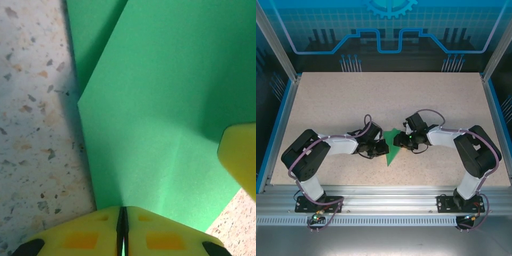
Operator: Can you confirm the jaws are lined up with the green paper at column 176, row 101 to within 0.027 meters? (yes/no)
Robot: No.
Operator: find the forward offset of the green paper at column 176, row 101 from the fingertips along the tool axis
Robot: Approx. 0.021 meters.
